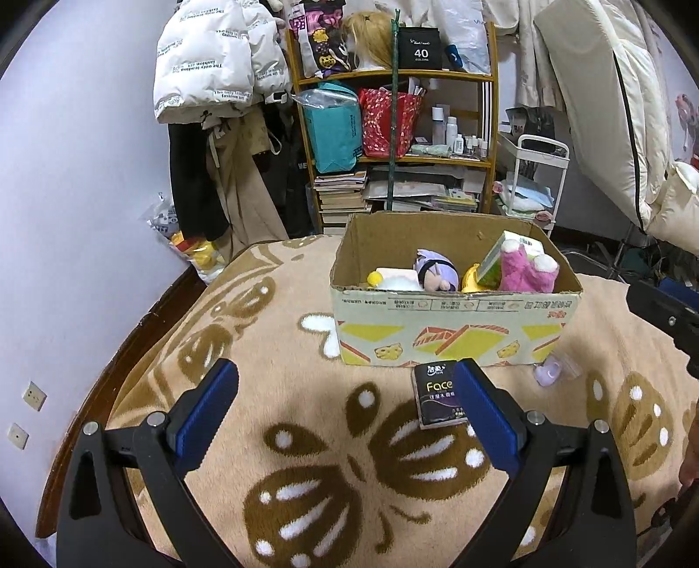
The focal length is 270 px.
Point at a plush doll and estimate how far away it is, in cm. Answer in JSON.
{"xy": [437, 275], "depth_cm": 28.5}
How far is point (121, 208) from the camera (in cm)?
72.8
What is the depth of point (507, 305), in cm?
19.7
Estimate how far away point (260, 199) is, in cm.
96.3
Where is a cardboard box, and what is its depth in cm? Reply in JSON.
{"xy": [382, 328], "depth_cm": 23.5}
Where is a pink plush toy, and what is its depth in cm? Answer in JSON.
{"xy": [523, 275], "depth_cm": 19.9}
